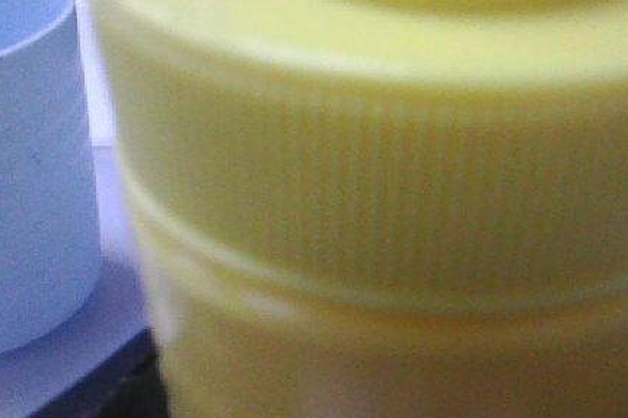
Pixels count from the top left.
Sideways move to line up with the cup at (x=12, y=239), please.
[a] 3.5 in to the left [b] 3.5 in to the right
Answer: a
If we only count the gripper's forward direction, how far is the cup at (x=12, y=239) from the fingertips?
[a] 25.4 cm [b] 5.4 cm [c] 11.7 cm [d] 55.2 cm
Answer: b
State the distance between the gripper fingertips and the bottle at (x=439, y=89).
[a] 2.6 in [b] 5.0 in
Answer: a
